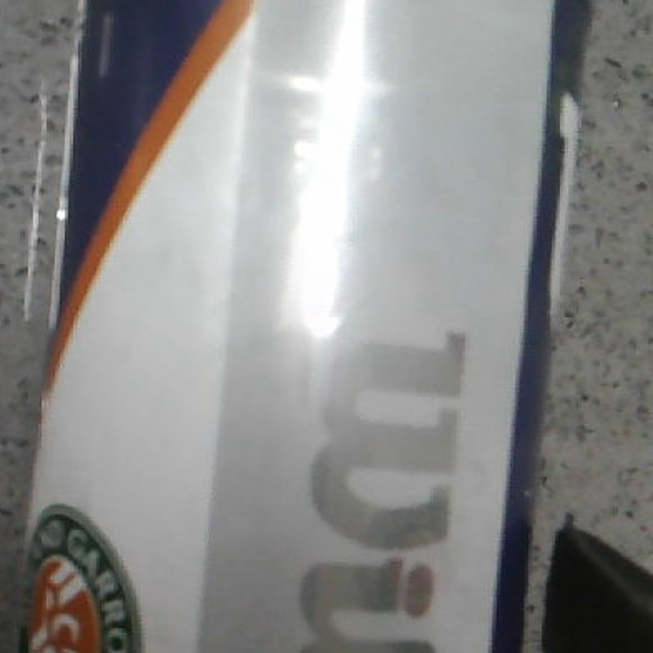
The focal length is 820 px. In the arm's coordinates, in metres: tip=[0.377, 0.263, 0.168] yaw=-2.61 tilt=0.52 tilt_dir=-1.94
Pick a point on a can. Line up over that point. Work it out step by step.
Can: pixel (274, 567)
Where the gripper would land: (270, 602)
Gap right in the image: about -0.013 m
Gap up in the image: about 0.015 m
Image right, in the arm's axes = (cos(yaw), sin(yaw)) = (cos(-2.61), sin(-2.61)) = (-0.862, -0.507)
Image up, in the arm's axes = (-sin(yaw), cos(yaw)) = (0.507, -0.862)
Move = gap right * image right + gap up * image up = -0.013 * (-0.862, -0.507) + 0.015 * (0.507, -0.862) = (0.019, -0.006) m
New position = tip + move = (0.377, 0.263) + (0.019, -0.006) = (0.396, 0.257) m
Distance to move = sqrt(0.019^2 + (-0.006)^2) = 0.01992 m
Lined up already (within 0.02 m)? 0.01992 < 0.02, so yes
